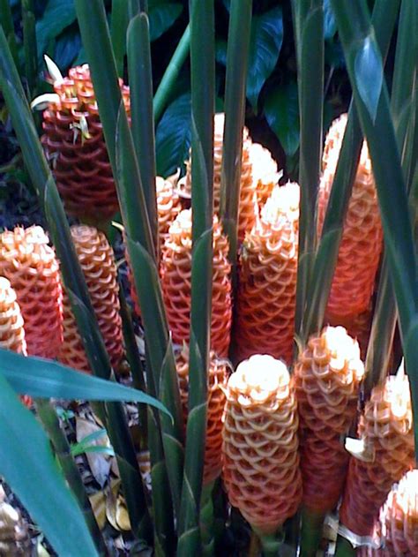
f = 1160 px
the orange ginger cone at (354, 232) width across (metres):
0.064
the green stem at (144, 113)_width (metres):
0.019
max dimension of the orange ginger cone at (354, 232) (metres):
0.215
